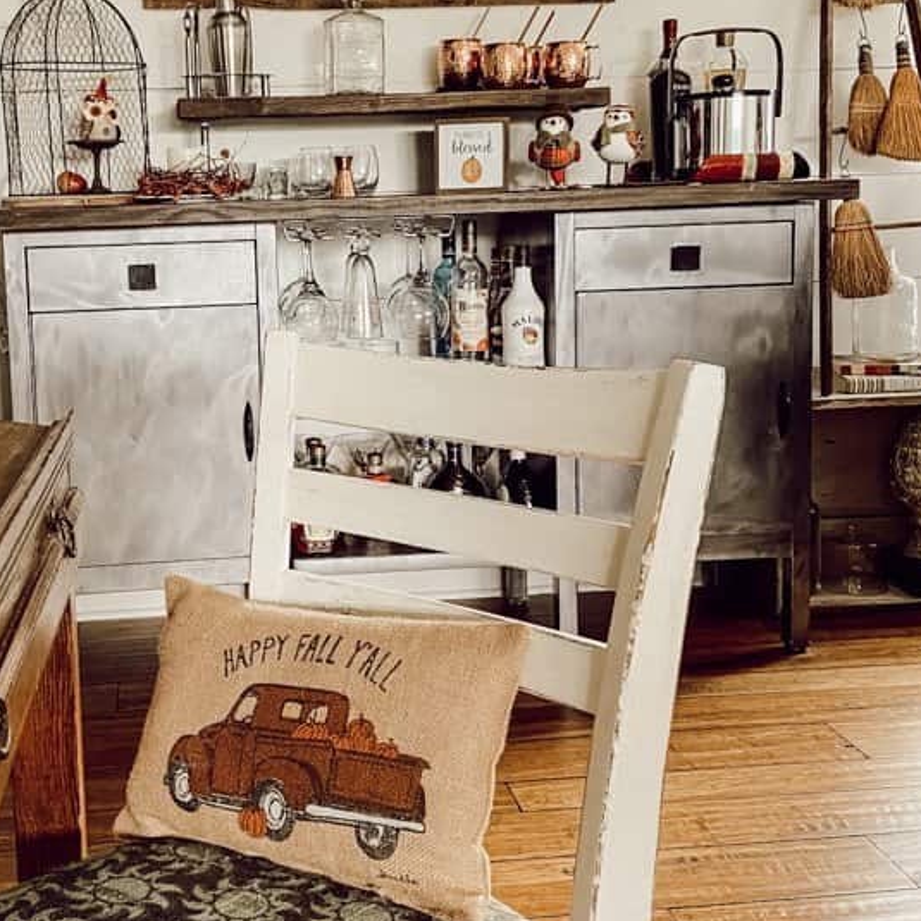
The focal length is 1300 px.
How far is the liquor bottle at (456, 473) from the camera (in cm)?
311.9
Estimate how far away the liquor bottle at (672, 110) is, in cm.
320.1
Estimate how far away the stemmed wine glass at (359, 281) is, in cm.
315.2
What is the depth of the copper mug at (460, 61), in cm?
320.1
